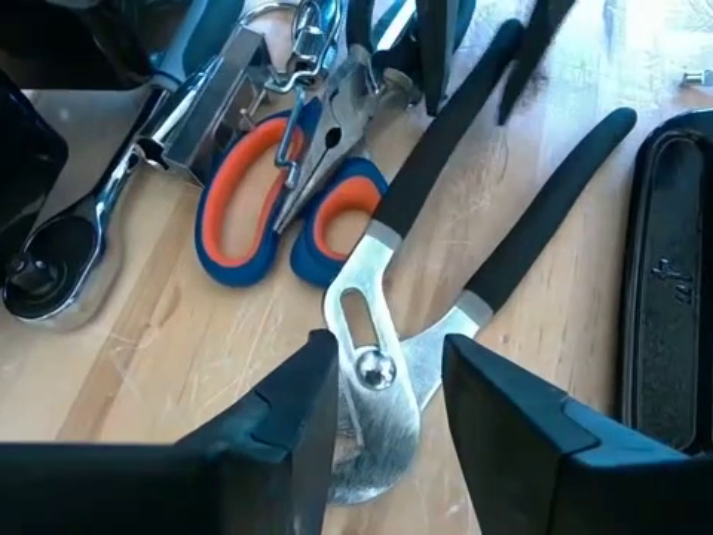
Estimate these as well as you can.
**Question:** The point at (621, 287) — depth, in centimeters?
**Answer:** Approximately 15.7 cm.

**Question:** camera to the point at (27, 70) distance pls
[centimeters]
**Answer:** Approximately 18.1 cm.

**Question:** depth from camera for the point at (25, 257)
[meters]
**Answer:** Approximately 0.170 m.

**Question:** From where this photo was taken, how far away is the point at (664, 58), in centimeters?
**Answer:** Approximately 20.6 cm.

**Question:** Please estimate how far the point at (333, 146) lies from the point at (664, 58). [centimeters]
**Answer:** Approximately 14.5 cm.

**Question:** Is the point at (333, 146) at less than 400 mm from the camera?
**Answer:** Yes.

